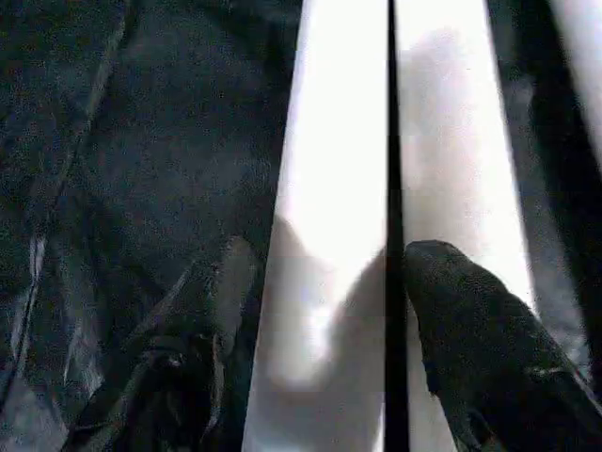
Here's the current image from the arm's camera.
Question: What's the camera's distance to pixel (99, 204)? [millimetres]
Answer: Somewhere near 186 mm.

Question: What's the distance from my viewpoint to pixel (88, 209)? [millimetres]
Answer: 185 mm or so.

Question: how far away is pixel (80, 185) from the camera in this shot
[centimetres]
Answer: Its depth is about 18.8 cm.

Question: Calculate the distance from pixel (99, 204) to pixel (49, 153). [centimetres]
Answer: My estimate is 4.0 cm.

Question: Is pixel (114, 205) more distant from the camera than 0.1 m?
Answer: Yes

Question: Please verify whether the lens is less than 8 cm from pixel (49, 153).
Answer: No

